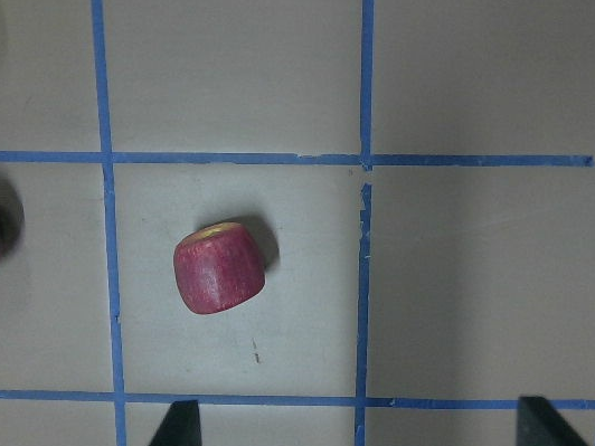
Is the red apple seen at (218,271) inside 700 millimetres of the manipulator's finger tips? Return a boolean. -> True
